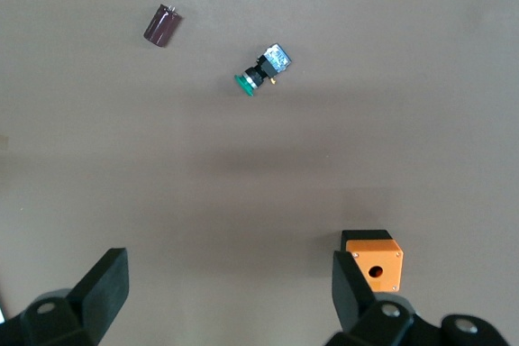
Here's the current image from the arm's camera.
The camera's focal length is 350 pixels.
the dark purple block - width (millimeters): 32
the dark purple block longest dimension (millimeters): 54
